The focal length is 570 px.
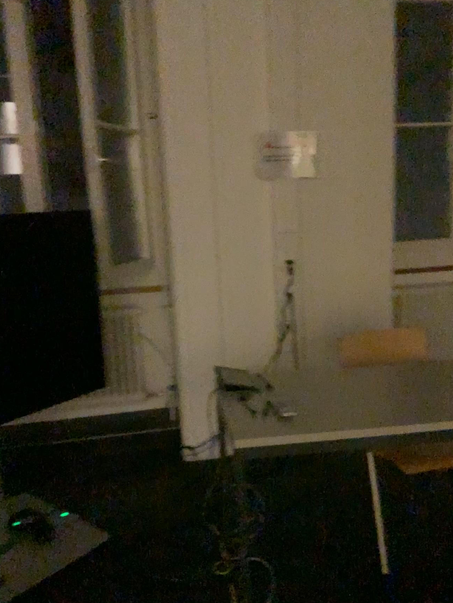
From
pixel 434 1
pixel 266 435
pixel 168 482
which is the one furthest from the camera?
pixel 434 1

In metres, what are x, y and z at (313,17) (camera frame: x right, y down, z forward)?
(0.44, -1.42, 2.81)

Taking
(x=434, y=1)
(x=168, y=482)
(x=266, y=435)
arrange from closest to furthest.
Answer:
(x=266, y=435) → (x=168, y=482) → (x=434, y=1)

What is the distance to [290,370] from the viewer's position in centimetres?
249

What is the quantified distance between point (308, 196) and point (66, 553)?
203 centimetres

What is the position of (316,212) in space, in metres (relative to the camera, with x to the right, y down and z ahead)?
(0.48, -0.48, 3.00)

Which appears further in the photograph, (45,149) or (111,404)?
(111,404)

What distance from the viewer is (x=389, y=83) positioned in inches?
115

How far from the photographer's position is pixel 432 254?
3.67 metres

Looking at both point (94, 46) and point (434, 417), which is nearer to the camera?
point (434, 417)

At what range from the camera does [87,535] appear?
7.84 ft

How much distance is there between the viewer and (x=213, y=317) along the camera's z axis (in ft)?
9.88

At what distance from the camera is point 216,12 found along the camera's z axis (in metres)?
2.76

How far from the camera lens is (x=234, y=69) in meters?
2.82

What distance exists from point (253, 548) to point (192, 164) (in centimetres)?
179

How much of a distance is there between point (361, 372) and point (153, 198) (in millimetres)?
1739

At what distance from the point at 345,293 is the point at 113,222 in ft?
4.40

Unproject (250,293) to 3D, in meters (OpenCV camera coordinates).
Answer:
(0.13, -0.04, 3.04)

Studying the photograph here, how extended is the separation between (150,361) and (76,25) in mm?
1923

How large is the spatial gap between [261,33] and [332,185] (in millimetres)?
841

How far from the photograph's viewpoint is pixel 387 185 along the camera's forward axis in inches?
119

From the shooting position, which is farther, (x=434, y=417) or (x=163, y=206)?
(x=163, y=206)

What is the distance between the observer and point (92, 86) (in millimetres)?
2873
